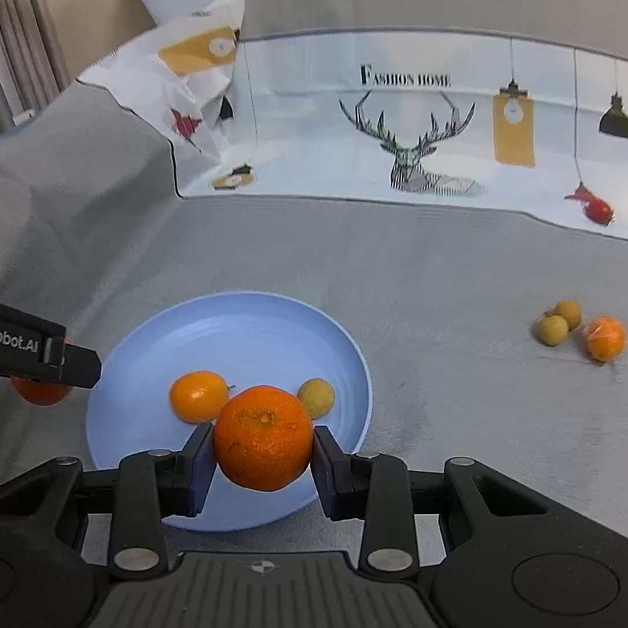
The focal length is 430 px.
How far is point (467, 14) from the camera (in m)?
0.393
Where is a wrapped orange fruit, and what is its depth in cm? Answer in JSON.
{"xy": [605, 338], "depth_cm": 25.7}
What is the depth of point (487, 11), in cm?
38.1
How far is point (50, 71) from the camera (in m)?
0.756
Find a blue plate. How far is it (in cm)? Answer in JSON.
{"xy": [246, 324], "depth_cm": 33.6}
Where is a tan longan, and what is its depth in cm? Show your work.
Location: (316, 398)
Endpoints: (307, 380), (328, 414)
Size in pixels = sqrt((328 - 307)^2 + (414 - 380)^2) = 40 px
True size ≈ 2.6 cm
Depth = focal length * true size / size in pixels = 430 * 2.6 / 40 = 27.9 cm
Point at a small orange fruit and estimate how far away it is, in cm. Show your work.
Location: (198, 395)
Endpoints: (170, 404), (229, 389)
Size in pixels = sqrt((229 - 170)^2 + (404 - 389)^2) = 61 px
True size ≈ 4.0 cm
Depth = focal length * true size / size in pixels = 430 * 4.0 / 61 = 28.2 cm
